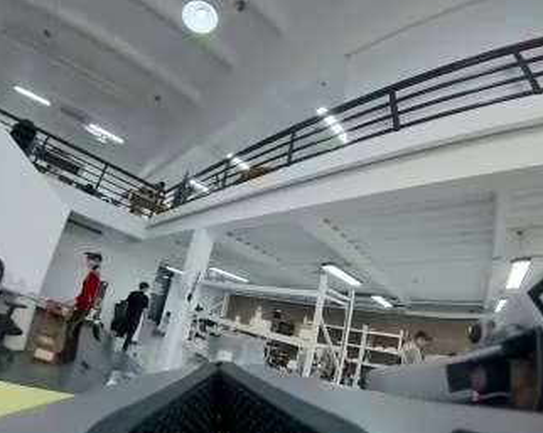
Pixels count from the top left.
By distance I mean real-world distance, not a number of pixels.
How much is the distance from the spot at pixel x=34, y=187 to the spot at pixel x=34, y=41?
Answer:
That's roughly 5.251 m.
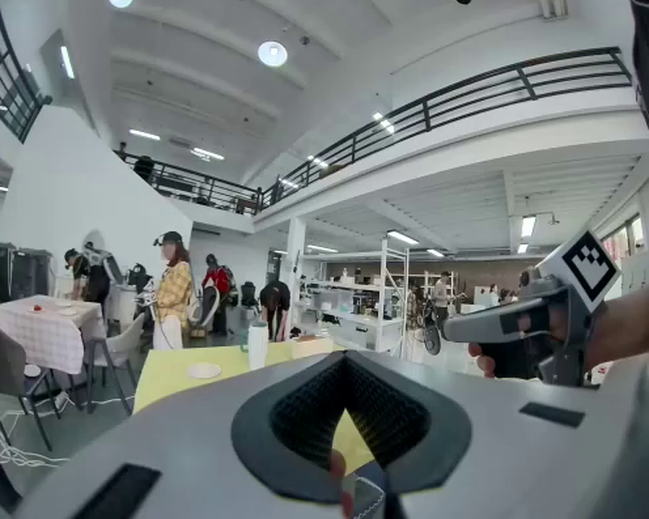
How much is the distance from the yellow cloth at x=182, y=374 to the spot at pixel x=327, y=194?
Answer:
That's roughly 2.963 m.
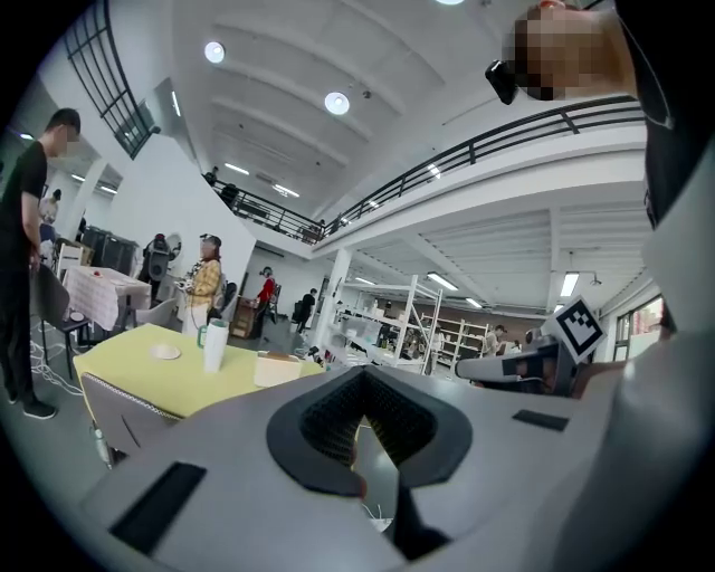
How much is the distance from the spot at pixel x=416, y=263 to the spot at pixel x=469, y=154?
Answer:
That's roughly 2.750 m.
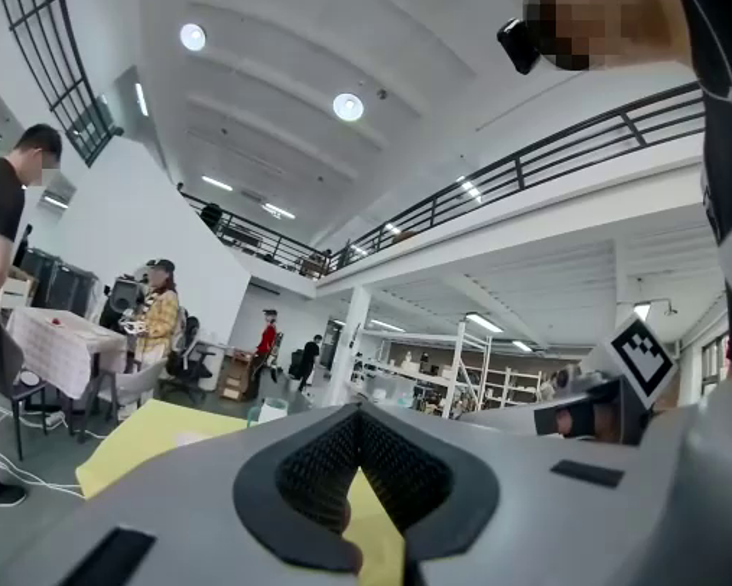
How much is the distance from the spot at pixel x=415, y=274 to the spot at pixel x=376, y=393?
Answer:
That's roughly 1.600 m.
